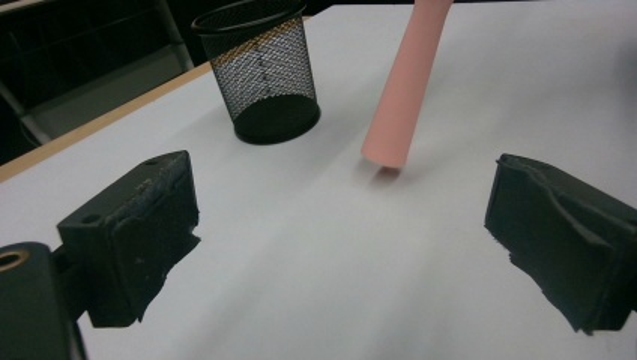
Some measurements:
Q: Along the viewing direction, how far away is the pink handle at (406, 90)?
A: 20.3 cm.
Q: Give me the depth of point (101, 300).
A: 6.5 cm.
Q: which is deeper point (104, 75) or point (190, 317)
A: Point (104, 75).
Q: Please identify which of point (463, 213) and point (516, 335) is nearest the camera.
A: Point (516, 335).
Q: If you measured from the camera, would point (507, 261) or point (579, 159) be closer?
A: Point (507, 261).
Q: Distance from the pink handle at (406, 90) to point (463, 213)?
A: 8.3 cm.
